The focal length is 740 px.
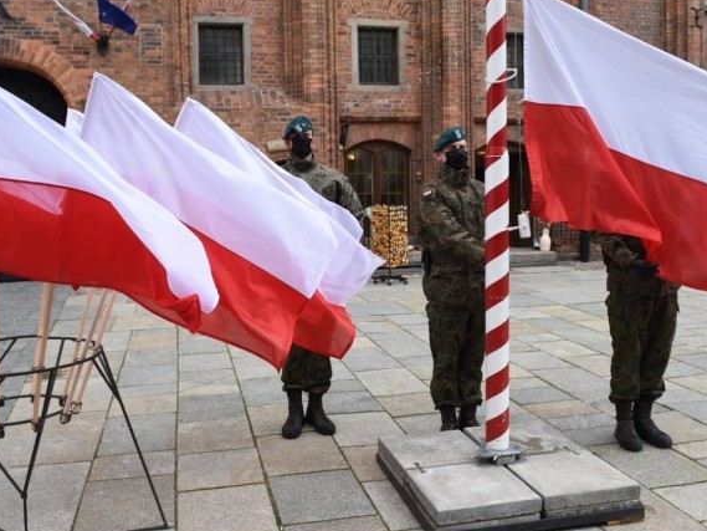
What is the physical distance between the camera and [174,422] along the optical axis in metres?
5.61

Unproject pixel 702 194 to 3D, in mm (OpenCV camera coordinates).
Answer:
(2037, -415, 4326)

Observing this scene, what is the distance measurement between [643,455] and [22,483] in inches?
150

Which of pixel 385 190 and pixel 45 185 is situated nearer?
pixel 45 185

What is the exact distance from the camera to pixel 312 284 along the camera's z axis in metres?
3.94

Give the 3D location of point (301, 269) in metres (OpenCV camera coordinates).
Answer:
(-0.28, 0.02, 3.92)

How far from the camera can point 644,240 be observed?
14.0ft

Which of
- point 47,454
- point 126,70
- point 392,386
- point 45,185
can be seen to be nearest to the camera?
point 45,185

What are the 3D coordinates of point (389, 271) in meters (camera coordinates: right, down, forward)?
(0.64, 0.11, 13.18)

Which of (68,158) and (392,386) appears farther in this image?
(392,386)

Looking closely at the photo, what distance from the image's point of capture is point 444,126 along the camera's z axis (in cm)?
1550

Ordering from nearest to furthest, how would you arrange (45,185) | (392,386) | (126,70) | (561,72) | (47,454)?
(45,185) → (561,72) → (47,454) → (392,386) → (126,70)

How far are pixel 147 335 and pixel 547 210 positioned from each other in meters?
6.12

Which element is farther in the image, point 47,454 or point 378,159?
point 378,159

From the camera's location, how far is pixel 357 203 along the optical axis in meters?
5.48

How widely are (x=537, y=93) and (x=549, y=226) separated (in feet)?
42.9

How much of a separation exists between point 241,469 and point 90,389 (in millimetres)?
2425

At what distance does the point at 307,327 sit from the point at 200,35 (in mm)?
11993

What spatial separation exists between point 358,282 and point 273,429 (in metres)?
1.56

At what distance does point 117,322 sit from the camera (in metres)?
9.80

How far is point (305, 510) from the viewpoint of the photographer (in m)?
4.01

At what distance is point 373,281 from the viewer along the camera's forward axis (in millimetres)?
13528

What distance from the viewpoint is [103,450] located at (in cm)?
498
